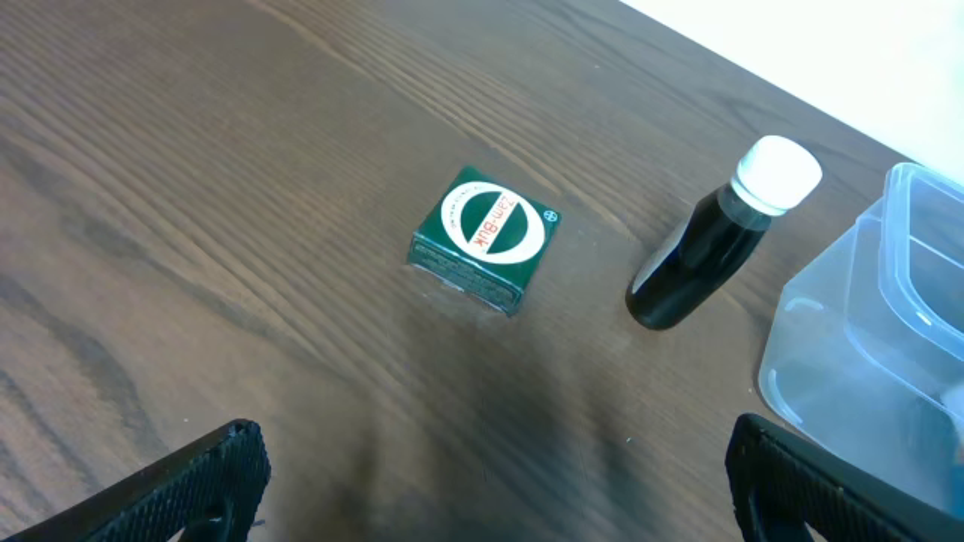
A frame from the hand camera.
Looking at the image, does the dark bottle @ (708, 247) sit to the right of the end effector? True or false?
True.
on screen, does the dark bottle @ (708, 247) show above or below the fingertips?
Above.
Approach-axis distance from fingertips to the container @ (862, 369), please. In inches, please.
4.3 inches.
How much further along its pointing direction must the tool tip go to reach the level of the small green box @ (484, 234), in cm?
16.3 centimeters.
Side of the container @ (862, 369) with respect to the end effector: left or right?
Right.
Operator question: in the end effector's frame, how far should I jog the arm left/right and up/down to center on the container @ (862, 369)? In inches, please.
Right by 6.8 inches; down by 2.6 inches.
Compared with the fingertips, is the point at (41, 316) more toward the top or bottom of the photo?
Top.
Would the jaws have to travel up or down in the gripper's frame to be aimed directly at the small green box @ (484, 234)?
Down.
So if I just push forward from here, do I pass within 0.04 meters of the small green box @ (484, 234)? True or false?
True.
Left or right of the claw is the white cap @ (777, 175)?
Right.
